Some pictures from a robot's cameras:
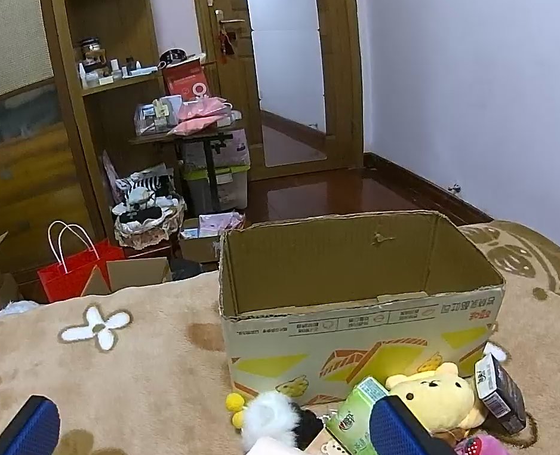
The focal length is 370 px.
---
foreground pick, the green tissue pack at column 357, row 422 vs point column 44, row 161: green tissue pack at column 357, row 422
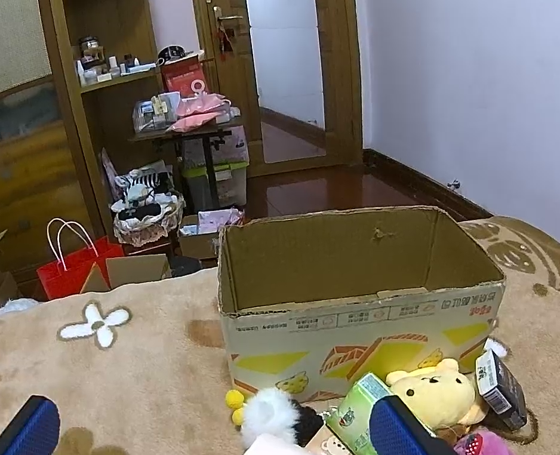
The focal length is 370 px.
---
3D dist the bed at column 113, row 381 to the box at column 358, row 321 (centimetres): 25
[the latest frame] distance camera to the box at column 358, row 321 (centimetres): 26
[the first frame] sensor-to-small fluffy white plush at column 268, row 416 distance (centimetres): 25
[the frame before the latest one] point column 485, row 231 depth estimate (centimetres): 58
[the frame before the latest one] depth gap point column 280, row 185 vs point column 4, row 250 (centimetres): 89
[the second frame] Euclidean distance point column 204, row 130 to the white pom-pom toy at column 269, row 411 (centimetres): 105
